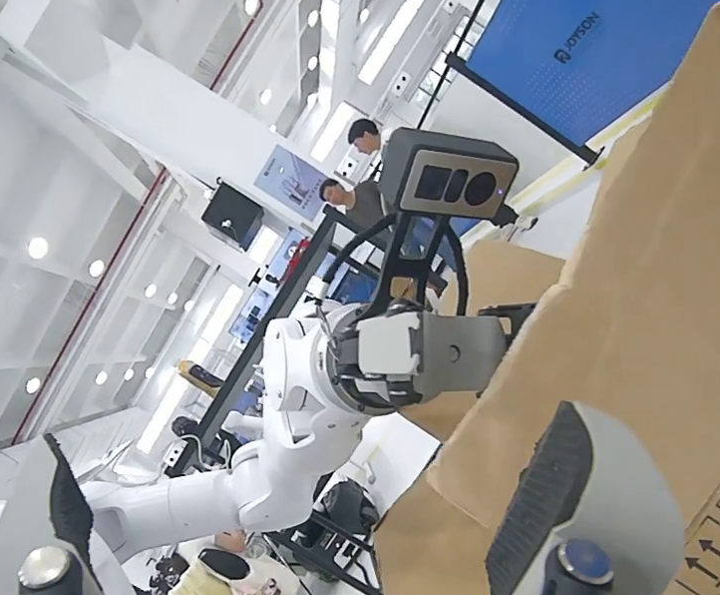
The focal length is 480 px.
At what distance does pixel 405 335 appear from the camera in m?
0.25

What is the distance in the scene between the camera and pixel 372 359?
266 millimetres

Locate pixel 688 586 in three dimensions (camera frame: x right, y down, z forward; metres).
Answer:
(0.156, 0.135, 0.214)

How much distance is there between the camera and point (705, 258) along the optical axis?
8.72 inches

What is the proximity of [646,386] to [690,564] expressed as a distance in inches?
3.48

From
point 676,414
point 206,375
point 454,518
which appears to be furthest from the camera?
point 206,375

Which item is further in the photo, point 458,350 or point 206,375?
point 206,375

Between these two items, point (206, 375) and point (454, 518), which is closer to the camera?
point (454, 518)

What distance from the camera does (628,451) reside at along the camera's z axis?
0.09m

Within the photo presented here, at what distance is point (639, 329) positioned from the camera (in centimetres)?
21.8

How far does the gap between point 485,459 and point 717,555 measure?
0.400 ft

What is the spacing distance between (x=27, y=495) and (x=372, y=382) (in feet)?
0.71

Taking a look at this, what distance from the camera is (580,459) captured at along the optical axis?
0.279ft

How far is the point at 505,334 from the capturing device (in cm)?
25.8

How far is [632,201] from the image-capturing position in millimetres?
220

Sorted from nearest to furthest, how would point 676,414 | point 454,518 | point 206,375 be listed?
point 676,414
point 454,518
point 206,375

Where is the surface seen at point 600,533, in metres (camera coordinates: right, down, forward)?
(0.039, 0.038, 0.075)

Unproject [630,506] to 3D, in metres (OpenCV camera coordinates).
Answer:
(0.045, 0.034, 0.077)

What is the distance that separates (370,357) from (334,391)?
2.98 inches

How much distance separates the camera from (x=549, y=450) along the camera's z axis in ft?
0.31

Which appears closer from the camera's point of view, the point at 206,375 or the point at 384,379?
the point at 384,379

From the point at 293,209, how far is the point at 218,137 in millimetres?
872

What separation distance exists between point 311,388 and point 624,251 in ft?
0.71
